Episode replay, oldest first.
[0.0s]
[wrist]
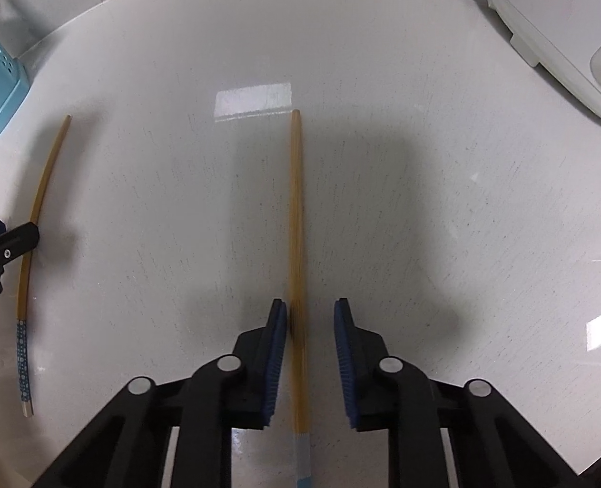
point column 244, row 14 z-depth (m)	0.18
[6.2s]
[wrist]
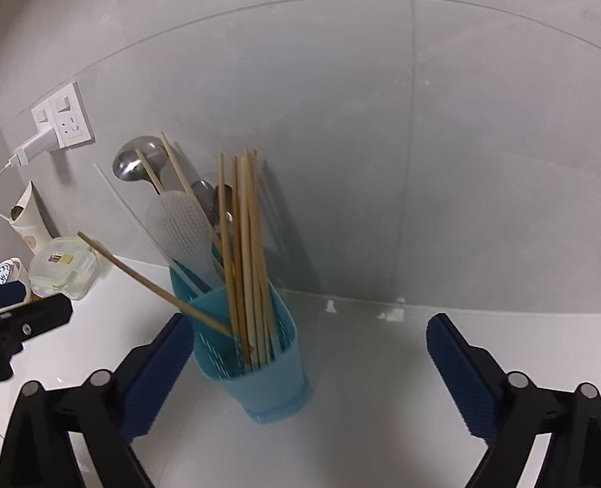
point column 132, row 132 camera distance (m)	0.29
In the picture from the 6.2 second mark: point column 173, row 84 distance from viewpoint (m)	0.23
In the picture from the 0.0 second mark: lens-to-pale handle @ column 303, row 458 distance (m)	0.12
